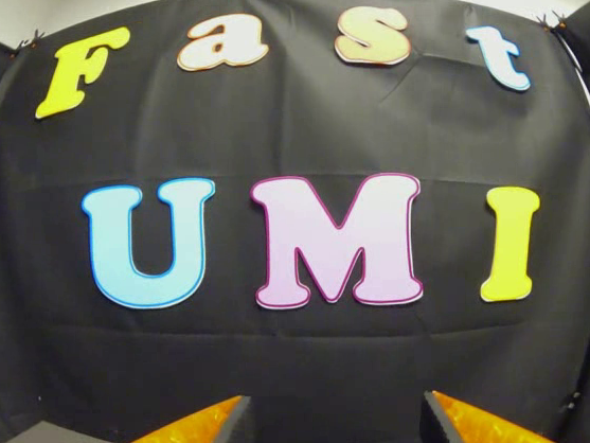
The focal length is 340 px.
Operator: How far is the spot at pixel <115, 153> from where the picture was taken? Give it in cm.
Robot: The spot at pixel <115, 153> sits about 73.9 cm away.
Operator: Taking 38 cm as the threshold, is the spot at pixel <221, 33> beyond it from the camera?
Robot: yes
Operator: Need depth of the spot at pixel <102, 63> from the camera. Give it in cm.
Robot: 78.0 cm or so.
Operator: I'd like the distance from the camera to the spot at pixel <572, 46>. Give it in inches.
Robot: The depth is 26.0 in.
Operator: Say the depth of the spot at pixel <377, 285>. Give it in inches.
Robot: It's roughly 26.3 in from the lens.
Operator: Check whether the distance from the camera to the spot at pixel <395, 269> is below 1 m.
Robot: yes
